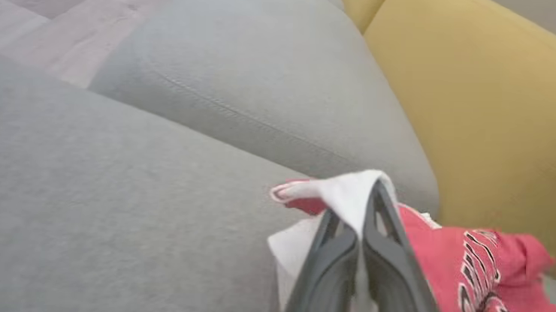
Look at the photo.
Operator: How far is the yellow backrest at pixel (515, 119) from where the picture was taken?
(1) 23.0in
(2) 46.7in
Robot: (1) 23.0in
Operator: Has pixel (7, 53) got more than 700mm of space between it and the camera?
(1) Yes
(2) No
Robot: (1) Yes
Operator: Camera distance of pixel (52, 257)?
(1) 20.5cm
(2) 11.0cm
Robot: (1) 20.5cm
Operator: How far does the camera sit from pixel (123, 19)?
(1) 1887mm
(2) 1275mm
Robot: (2) 1275mm
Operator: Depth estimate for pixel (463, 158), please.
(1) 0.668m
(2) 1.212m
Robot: (1) 0.668m
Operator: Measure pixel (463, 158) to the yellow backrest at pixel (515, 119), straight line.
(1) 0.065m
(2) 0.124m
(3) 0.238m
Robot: (2) 0.124m
